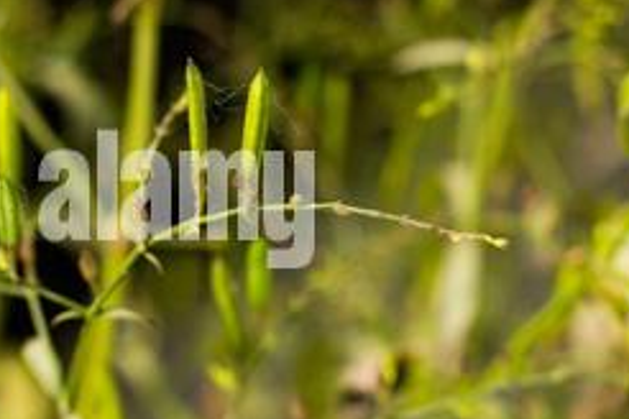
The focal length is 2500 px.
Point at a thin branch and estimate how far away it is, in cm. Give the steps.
Pixel: (282, 208)
Endpoints: (93, 300), (502, 238)
Size in the image = √((502 − 93)² + (300 − 238)²) = 414 px
True size ≈ 5.1 cm
Distance from the camera = focal length × true size / size in the image = 2500 × 5.1 / 414 = 30.8 cm
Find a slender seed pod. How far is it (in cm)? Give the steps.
Pixel: (195, 129)
Endpoints: (190, 60), (200, 213)
Size in the image = √((200 − 190)² + (213 − 60)²) = 153 px
True size ≈ 1.8 cm
Distance from the camera = focal length × true size / size in the image = 2500 × 1.8 / 153 = 29.4 cm
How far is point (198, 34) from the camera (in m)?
0.466
